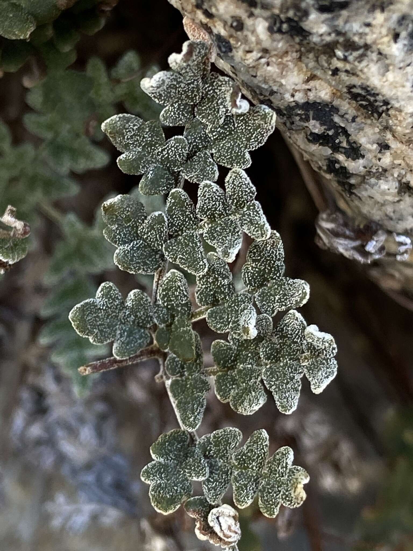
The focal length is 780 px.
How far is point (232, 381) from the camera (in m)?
0.09
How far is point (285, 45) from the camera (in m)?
0.08
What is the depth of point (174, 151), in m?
0.08
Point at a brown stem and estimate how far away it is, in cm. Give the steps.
Pixel: (120, 363)
Opposite edges: (78, 372), (163, 352)
Apparent size = √((163 - 78)² + (372 - 352)²) = 87 px
Real size ≈ 1.0 cm
Distance from the camera = focal length × real size / apparent size = 780 × 1.0 / 87 = 9.0 cm
